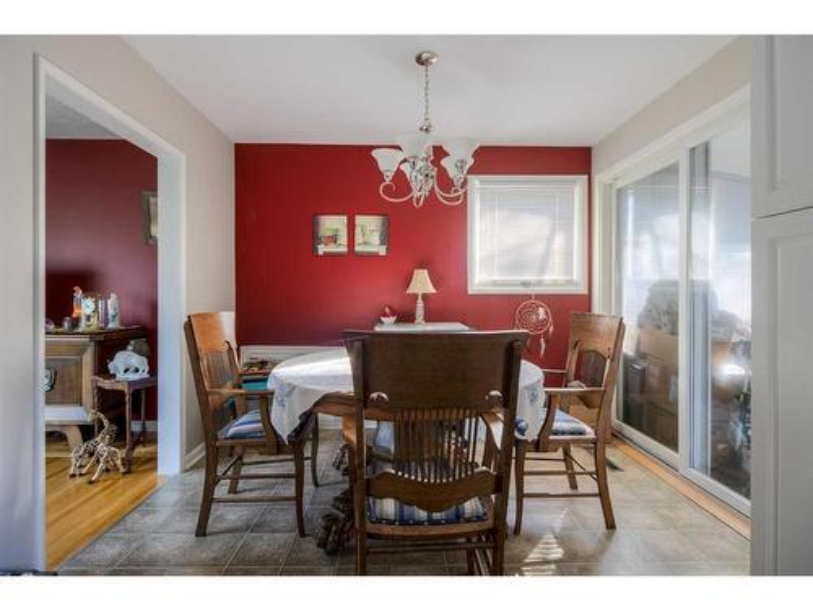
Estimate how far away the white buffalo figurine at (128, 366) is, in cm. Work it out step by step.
Edge pixels: (108, 365), (148, 365)
Physical size ≈ 28.6 cm
Size in the image = 148 - 108 = 40 px
Focal length ≈ 440 px
Distance from the camera = focal length · physical size / size in the image = 440 · 28.6 / 40 = 314.6 cm
